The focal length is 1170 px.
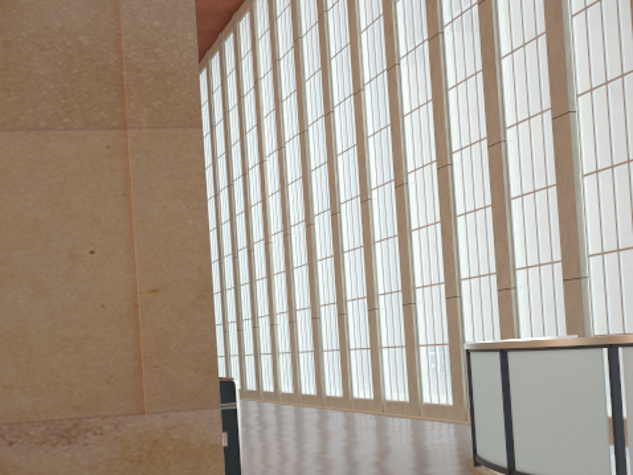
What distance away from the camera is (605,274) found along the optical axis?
78.6 feet

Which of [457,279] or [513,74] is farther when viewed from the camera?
[457,279]

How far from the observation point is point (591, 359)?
40.2ft

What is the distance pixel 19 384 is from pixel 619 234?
56.9 feet

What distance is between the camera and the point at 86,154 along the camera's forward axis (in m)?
8.47

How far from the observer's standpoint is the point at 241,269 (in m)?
55.9

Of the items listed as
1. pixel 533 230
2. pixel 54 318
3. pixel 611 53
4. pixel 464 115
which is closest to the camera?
pixel 54 318

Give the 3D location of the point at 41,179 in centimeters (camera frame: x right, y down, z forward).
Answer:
(-195, -41, 836)

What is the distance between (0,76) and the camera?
27.4ft

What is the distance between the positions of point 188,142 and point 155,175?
13.9 inches

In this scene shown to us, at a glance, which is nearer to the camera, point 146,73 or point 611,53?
point 146,73

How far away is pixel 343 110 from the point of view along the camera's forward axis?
131ft

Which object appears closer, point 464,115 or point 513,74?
point 513,74

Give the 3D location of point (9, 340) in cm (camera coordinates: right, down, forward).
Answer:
(-215, 73, 817)

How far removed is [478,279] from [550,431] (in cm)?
1699

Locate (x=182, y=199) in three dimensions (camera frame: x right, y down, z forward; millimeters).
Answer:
(-982, -277, 8596)

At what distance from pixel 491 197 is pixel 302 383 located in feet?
63.8

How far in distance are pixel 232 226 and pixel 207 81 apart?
28.9 ft

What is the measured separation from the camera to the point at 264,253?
51.4 metres

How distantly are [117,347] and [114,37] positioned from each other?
225 cm

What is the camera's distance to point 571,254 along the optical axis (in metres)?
25.0

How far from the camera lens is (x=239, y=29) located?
5417cm

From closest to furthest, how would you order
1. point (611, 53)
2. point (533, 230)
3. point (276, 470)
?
point (276, 470) → point (611, 53) → point (533, 230)
